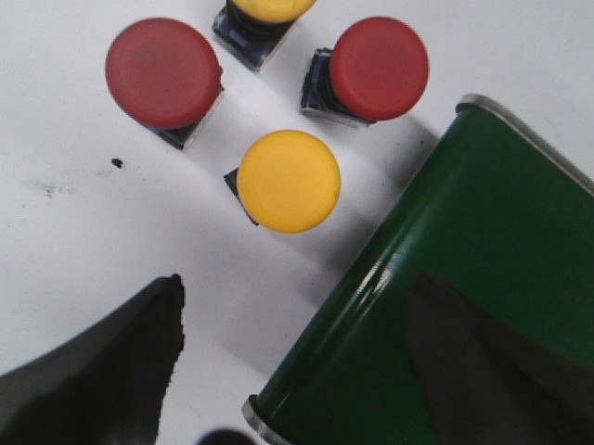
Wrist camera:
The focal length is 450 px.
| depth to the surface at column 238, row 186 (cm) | 17 |
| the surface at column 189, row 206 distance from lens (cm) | 23 |
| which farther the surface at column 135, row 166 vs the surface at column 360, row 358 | surface at column 135, row 166 |
